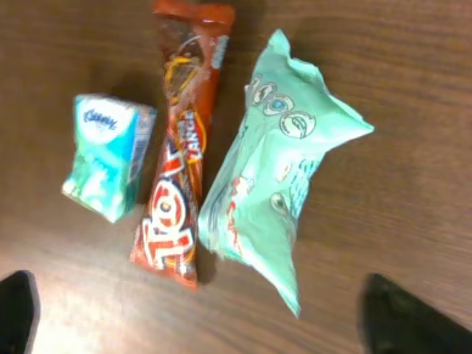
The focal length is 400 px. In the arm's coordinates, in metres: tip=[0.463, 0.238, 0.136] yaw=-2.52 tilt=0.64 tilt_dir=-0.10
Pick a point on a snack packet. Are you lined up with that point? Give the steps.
Snack packet: at (195, 26)
Where the gripper would land, going straight down: (323, 207)
Gap right in the picture ≈ -0.065 m
Gap up in the picture ≈ 0.101 m
Picture right, in the arm's axes = (cos(yaw), sin(yaw)) = (cos(-2.52), sin(-2.52)) = (-0.813, -0.582)
Picture up, in the arm's axes = (-sin(yaw), cos(yaw)) = (0.582, -0.813)
Move = gap right × picture right + gap up × picture up = -0.065 × (-0.813, -0.582) + 0.101 × (0.582, -0.813) = (0.112, -0.044) m
New position = tip + move = (0.463, 0.238) + (0.112, -0.044) = (0.575, 0.194) m
Distance to move = √(0.112² + (-0.044)²) = 0.120 m
Lined up (within 0.02 m)? 0.120 ≥ 0.02, so no
